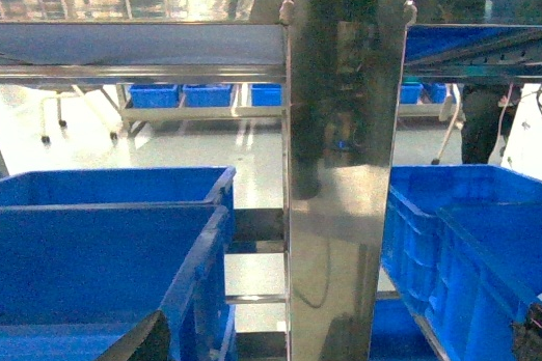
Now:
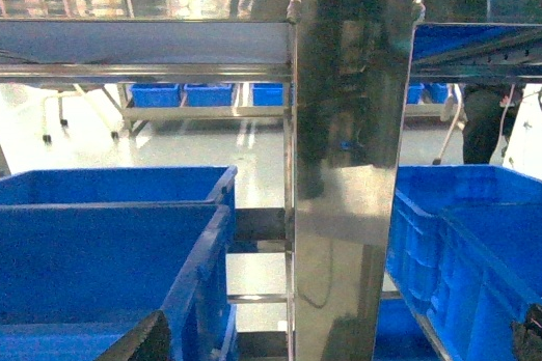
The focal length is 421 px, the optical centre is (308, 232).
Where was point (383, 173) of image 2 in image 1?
[377, 173]
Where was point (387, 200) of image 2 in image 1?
[381, 200]
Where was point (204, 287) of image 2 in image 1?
[202, 288]
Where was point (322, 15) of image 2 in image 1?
[315, 16]
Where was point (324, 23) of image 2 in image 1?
[318, 24]
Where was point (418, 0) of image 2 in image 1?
[410, 2]
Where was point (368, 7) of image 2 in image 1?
[361, 8]
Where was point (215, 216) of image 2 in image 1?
[213, 216]
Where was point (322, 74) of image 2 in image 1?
[316, 74]
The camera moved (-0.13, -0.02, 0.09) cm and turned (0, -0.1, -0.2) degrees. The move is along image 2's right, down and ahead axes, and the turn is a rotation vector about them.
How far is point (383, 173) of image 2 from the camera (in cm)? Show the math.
Match in image 1: (377, 173)
Lens distortion: small
Corrected for the turn = (377, 173) rotated by (0, 0.1, 0.2) degrees = (378, 173)
Disparity in x = 378 − 383 = -5 px, too small to triangulate
Depth by eye ≈ 15.3 cm
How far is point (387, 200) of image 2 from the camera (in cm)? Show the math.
Match in image 1: (381, 200)
Lens distortion: small
Corrected for the turn = (381, 200) rotated by (0, 0.1, 0.2) degrees = (382, 200)
Disparity in x = 382 − 387 = -5 px, too small to triangulate
Depth by eye ≈ 15.9 cm
